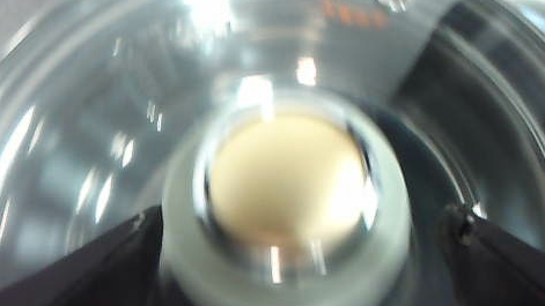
to get to the green knob seen at column 289, row 195, which way does the gripper go and how far on each axis
Answer in a sentence.
=> Your fingertips get to the green knob seen at column 289, row 195 if you move the hand 0.3 centimeters left, 0.9 centimeters up and 0.4 centimeters back.
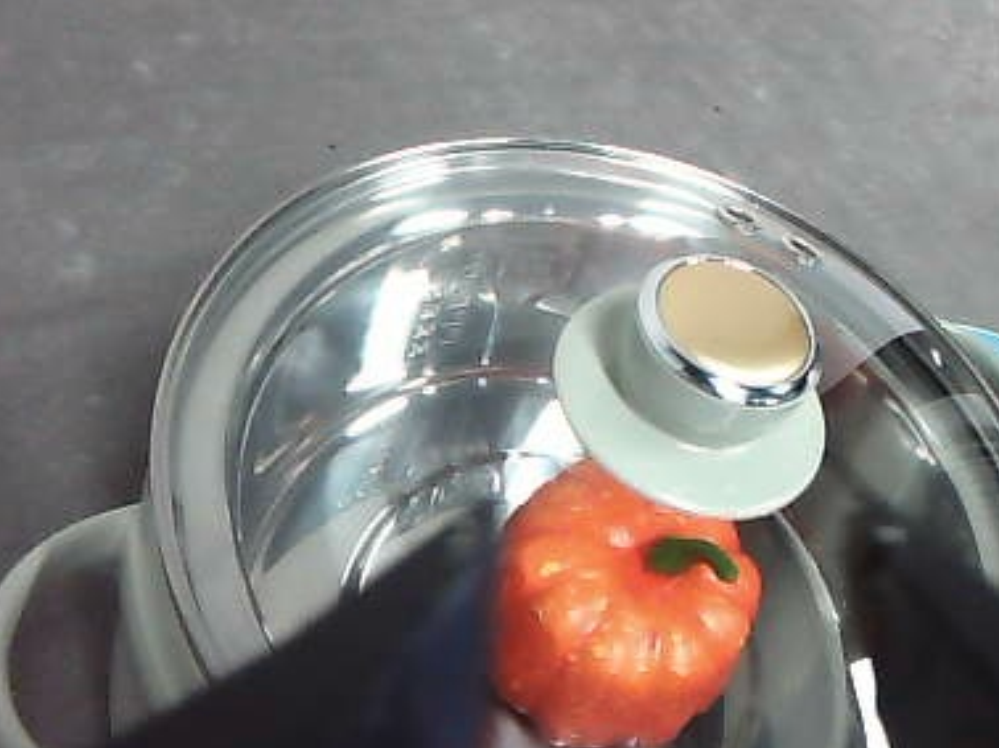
to get to the orange-red pumpkin seen at column 614, row 603, which way does the gripper go and how far on each axis
Answer in a sentence.
=> Your fingertips get to the orange-red pumpkin seen at column 614, row 603 if you move the hand 1.6 centimeters left, 11.7 centimeters down and 15.5 centimeters forward.
